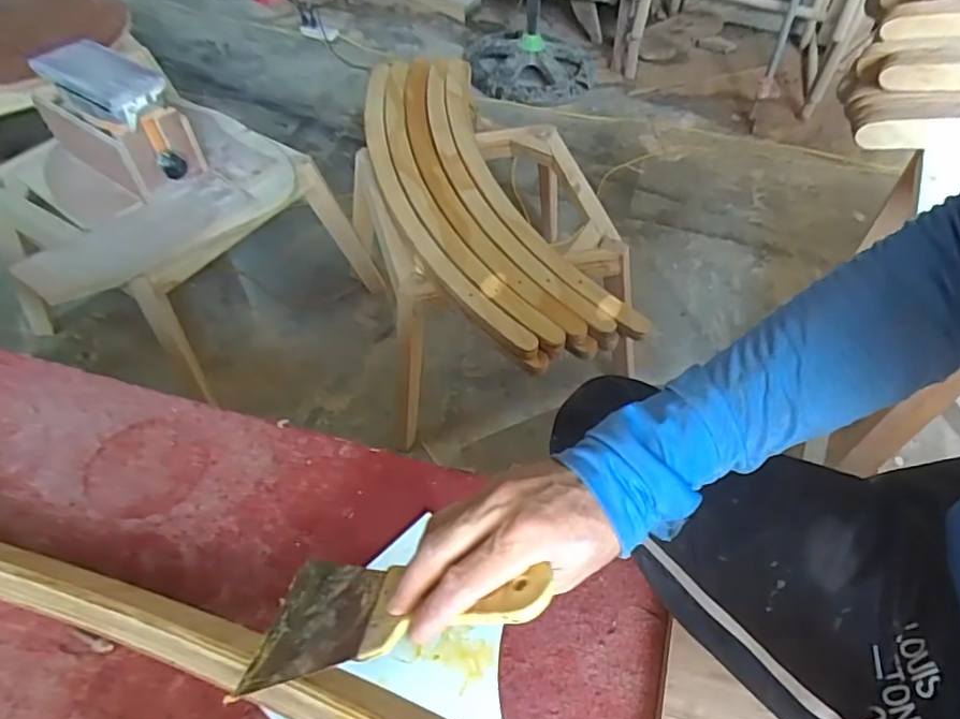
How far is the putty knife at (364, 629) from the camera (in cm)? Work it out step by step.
Edge pixels: (237, 684), (552, 597)
True size across the line of sight ~ 19.4 cm
Size in pixels = sqrt((552 - 237)**2 + (684 - 597)**2) = 327 px
Focal length ~ 610 px
Distance from the camera = focal length * true size / size in pixels = 610 * 19.4 / 327 = 36.2 cm
